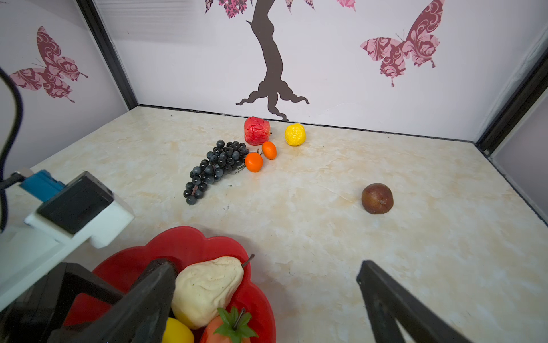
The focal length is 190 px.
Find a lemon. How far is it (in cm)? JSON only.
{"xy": [295, 133], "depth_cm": 49.3}
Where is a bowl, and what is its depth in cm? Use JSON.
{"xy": [181, 244], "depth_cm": 28.8}
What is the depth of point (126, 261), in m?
0.268
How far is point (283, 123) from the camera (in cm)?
62.2
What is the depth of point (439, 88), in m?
0.508
